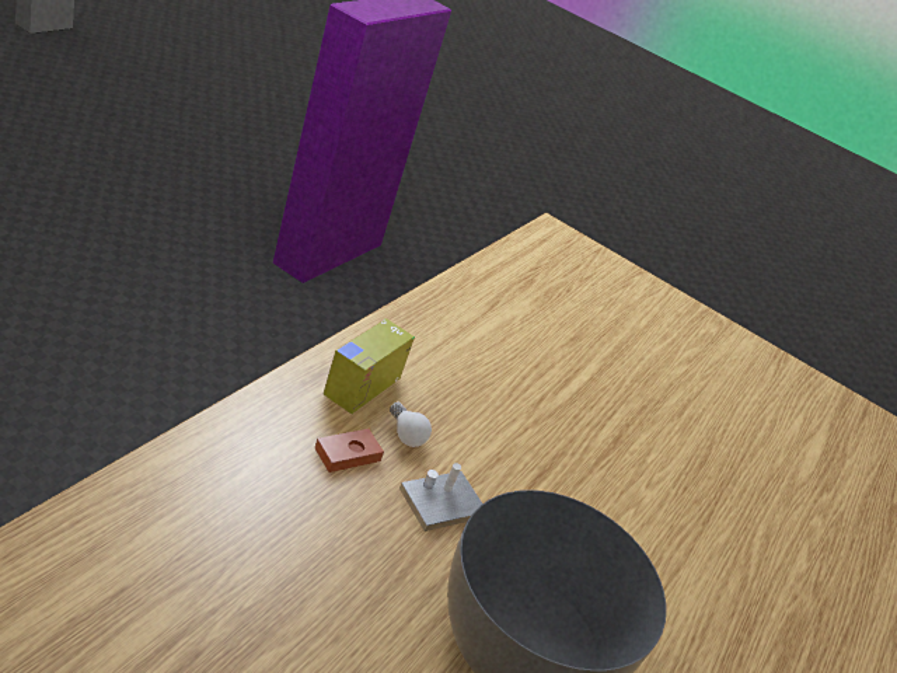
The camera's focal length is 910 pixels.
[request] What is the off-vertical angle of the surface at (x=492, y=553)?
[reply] approximately 24 deg
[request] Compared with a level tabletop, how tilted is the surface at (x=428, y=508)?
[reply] approximately 1 deg
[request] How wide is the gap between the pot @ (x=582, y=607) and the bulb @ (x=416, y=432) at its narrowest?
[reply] approximately 6 in
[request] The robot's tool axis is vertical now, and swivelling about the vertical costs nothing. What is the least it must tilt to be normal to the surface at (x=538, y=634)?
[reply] approximately 0 deg
